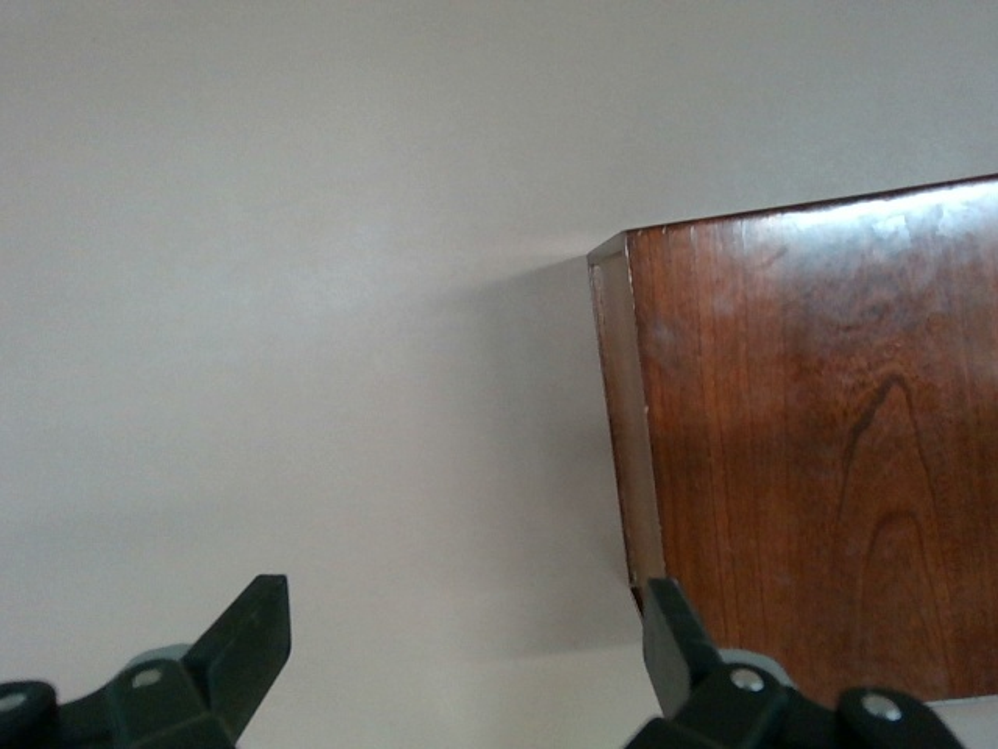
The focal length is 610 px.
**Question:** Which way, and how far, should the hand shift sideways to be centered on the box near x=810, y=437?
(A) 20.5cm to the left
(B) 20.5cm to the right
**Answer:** (B)

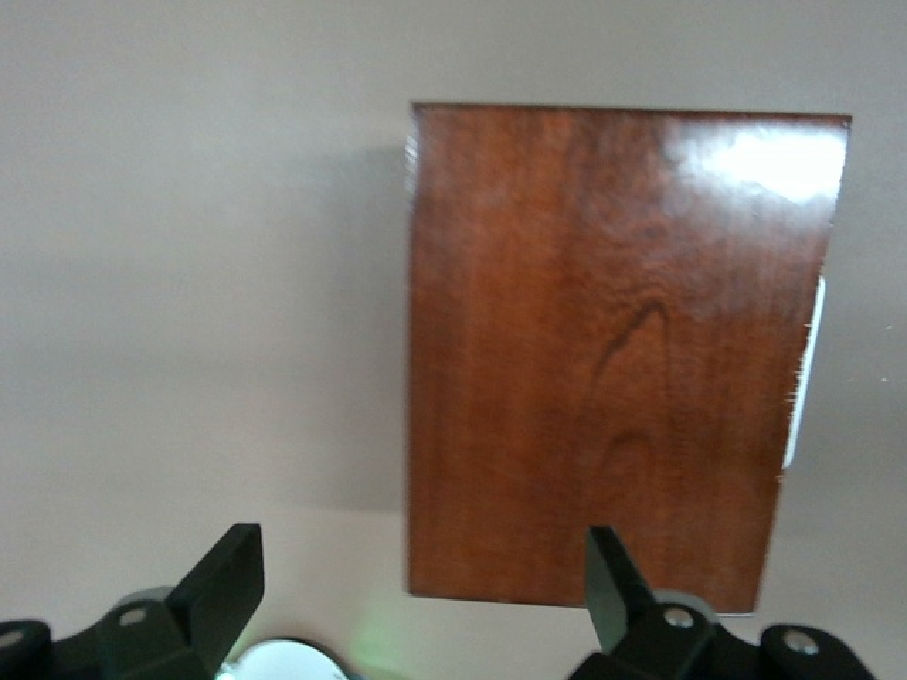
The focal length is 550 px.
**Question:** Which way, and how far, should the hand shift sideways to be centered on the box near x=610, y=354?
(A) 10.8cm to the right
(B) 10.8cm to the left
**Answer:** (A)

